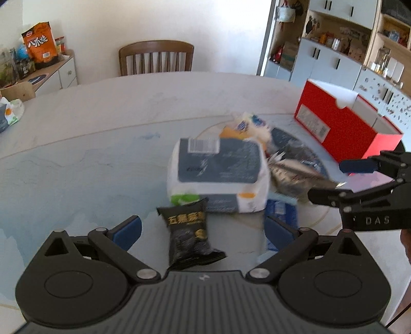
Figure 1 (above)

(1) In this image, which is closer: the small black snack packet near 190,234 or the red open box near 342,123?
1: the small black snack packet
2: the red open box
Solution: 1: the small black snack packet
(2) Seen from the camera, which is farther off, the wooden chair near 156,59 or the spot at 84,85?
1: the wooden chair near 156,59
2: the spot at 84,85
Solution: 1: the wooden chair near 156,59
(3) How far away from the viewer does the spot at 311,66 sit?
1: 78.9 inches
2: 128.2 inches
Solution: 1: 78.9 inches
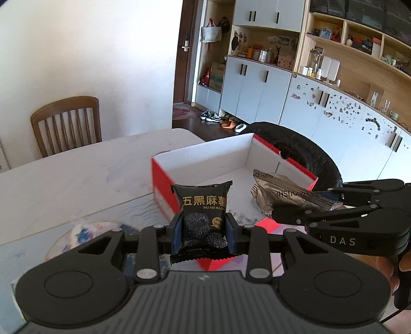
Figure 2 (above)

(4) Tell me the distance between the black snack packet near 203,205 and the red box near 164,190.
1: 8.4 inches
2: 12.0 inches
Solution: 1: 8.4 inches
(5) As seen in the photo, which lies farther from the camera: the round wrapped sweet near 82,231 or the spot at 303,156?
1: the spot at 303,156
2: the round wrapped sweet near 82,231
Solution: 1: the spot at 303,156
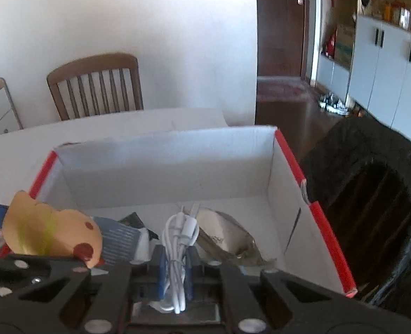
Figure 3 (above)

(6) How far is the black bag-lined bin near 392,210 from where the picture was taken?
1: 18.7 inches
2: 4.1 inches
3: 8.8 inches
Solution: 1: 18.7 inches
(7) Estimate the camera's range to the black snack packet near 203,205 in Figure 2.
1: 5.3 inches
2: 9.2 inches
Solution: 1: 5.3 inches
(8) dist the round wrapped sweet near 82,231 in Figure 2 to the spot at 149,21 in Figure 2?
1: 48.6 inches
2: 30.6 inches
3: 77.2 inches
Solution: 1: 48.6 inches
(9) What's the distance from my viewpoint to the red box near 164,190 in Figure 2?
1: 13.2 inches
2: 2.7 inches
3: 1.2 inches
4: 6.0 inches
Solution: 1: 13.2 inches
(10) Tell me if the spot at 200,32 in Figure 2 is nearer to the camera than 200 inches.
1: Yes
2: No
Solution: 1: Yes
